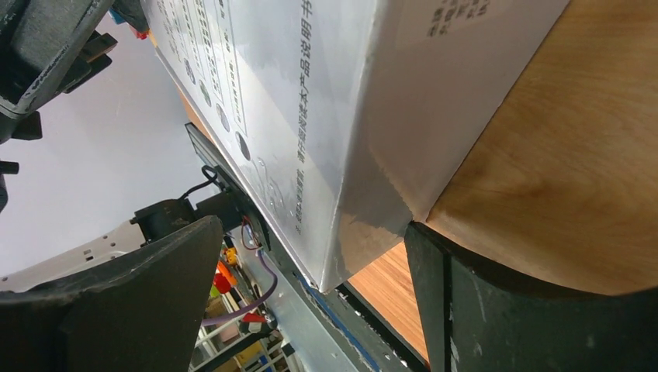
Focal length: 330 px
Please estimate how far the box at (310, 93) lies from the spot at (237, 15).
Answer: Around 38 mm
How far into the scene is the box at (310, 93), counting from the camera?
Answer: Around 79 mm
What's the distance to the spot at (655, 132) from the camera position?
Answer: Around 74 mm
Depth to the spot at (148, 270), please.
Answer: Around 88 mm
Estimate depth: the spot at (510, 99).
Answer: Around 99 mm
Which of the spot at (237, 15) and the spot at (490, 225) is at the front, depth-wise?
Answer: The spot at (237, 15)
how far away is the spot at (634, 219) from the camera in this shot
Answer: Around 85 mm
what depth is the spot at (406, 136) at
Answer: Around 86 mm
